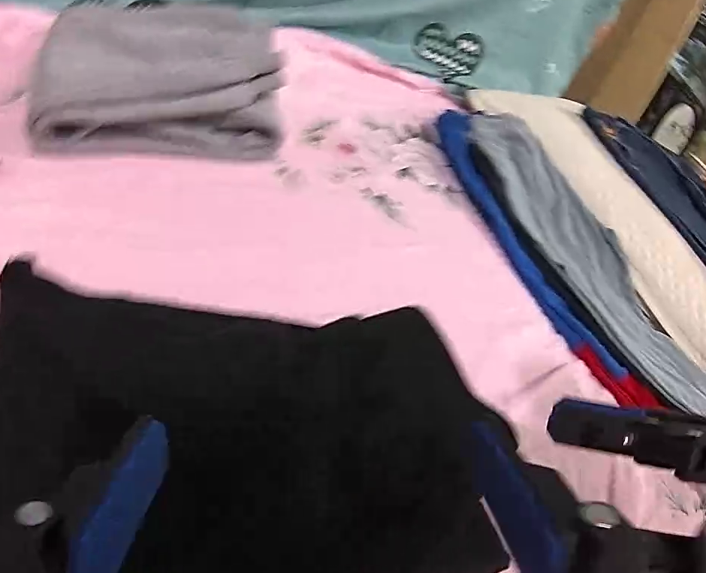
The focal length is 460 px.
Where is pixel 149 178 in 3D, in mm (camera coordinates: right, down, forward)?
(-167, -91, 347)

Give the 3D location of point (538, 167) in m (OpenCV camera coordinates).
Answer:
(0.267, -0.171, 0.610)

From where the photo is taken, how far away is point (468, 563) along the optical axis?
0.679 feet

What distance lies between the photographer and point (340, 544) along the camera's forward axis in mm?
193

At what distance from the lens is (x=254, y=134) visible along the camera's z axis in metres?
0.41

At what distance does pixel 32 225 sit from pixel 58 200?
0.03 meters

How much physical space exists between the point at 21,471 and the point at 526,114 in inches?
30.39

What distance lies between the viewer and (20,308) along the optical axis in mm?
216

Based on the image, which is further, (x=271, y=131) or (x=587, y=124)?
(x=587, y=124)

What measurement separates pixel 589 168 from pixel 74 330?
2.278 feet

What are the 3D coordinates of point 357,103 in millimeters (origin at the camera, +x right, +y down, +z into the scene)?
(9, -245, 583)

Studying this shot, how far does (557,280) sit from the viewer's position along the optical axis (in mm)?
501

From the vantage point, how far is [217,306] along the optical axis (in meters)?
0.30

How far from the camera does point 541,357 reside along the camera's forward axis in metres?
0.41

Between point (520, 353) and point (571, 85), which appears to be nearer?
point (520, 353)

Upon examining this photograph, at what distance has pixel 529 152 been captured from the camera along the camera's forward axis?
61.2cm

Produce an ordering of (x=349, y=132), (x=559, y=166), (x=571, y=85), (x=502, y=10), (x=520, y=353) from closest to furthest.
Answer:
(x=520, y=353) → (x=349, y=132) → (x=559, y=166) → (x=502, y=10) → (x=571, y=85)

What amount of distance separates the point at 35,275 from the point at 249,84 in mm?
244

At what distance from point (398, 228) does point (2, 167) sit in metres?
0.37

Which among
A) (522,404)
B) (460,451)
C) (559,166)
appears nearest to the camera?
(460,451)

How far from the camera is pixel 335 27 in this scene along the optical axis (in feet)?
2.08

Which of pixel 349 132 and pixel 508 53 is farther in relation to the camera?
pixel 508 53

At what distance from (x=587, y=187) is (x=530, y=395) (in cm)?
40.4
